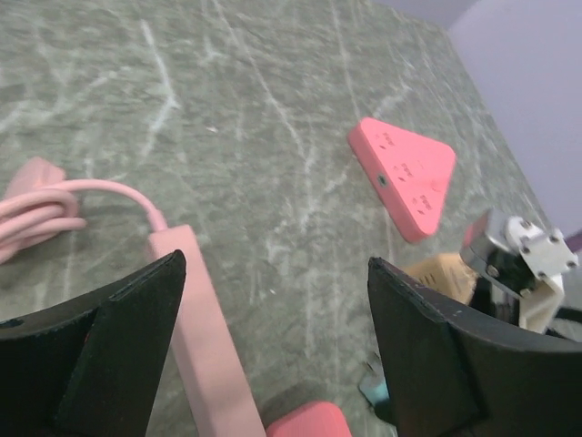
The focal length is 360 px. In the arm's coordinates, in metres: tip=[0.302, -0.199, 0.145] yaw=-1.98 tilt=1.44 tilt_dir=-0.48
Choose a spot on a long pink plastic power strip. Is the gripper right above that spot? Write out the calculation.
Long pink plastic power strip: pixel (207, 320)
Spot straight below the gripper: (207, 313)
Error right in the image ≈ 0.002 m
Error up in the image ≈ -0.004 m
Image right, in the arm's axes = (cos(yaw), sin(yaw)) = (cos(-1.98), sin(-1.98)) = (-0.398, -0.917)
Image up, in the arm's axes = (-sin(yaw), cos(yaw)) = (0.917, -0.398)
Move = error right * image right + error up * image up = 0.002 * (-0.398, -0.917) + (-0.004) * (0.917, -0.398) = (-0.004, 0.000) m
Goal = tip + move = (0.302, -0.199) + (-0.004, 0.000) = (0.298, -0.199) m
Distance to move = sqrt((-0.004)^2 + 0.000^2) = 0.004 m
Lined up (within 0.02 m)? 0.004 < 0.02, so yes
